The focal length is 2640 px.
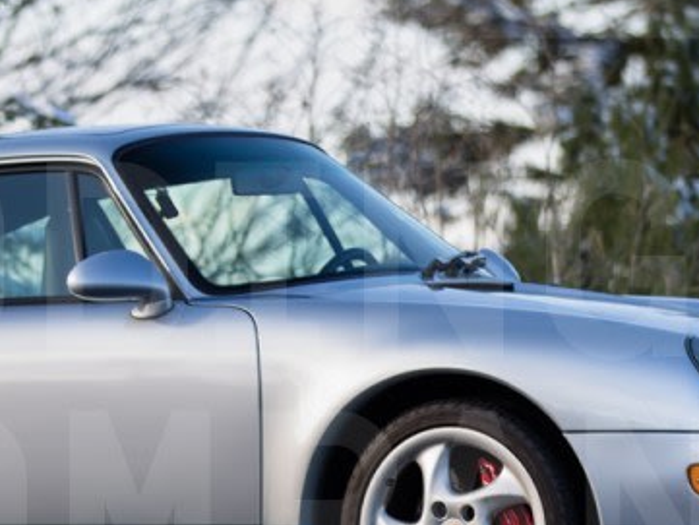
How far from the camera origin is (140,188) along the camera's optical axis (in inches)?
284

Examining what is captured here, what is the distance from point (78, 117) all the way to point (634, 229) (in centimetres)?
465

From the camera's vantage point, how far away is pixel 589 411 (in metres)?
6.36

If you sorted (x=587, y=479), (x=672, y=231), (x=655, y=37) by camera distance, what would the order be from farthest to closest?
(x=655, y=37) → (x=672, y=231) → (x=587, y=479)

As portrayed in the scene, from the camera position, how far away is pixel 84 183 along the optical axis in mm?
7281

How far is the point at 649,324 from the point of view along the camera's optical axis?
6.51 m

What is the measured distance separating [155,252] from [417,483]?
1.00 meters

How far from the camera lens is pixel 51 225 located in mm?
7290

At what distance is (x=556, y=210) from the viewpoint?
1403 cm

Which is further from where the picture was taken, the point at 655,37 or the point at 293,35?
the point at 655,37

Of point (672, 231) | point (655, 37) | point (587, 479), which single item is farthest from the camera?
point (655, 37)

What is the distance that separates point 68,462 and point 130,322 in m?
0.41

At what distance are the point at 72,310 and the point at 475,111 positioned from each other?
8711 mm

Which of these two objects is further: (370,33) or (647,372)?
(370,33)

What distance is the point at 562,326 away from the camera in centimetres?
651

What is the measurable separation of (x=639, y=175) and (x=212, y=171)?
7.26 metres

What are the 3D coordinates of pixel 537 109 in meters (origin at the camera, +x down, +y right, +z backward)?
(-1.74, 2.14, -30.39)

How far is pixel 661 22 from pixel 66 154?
16.1 meters

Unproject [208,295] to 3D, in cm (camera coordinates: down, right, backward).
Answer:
(9, -37, -696)

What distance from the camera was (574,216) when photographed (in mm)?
14035

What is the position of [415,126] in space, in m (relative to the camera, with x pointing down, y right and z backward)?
(-0.76, 0.37, -14.86)

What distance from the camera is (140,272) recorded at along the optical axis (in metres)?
6.82

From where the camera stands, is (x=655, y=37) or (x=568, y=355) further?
(x=655, y=37)
